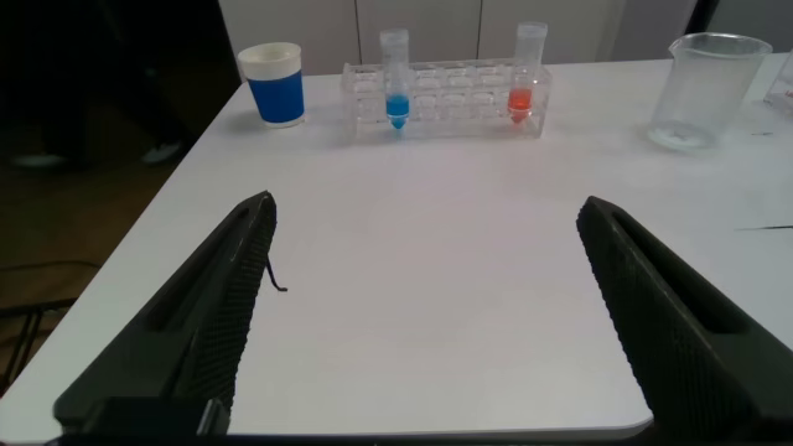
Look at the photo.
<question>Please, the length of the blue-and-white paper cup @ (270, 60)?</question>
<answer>0.106 m, roughly.</answer>
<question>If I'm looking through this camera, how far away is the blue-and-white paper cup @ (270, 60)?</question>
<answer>Approximately 0.520 m.</answer>
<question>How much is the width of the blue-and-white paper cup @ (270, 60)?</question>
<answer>0.063 m, roughly.</answer>
